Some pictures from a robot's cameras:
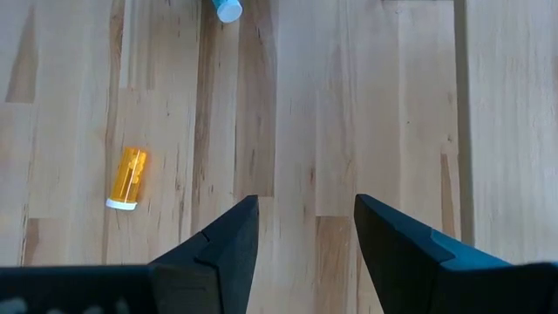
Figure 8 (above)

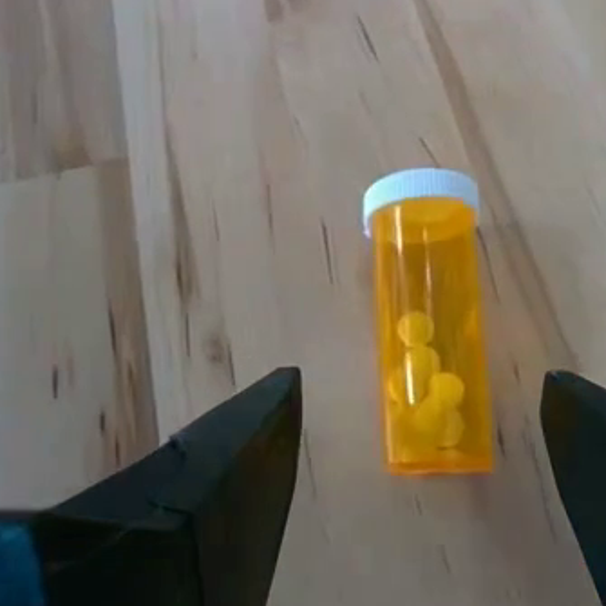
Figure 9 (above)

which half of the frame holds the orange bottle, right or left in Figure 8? Left
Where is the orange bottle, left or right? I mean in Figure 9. Right
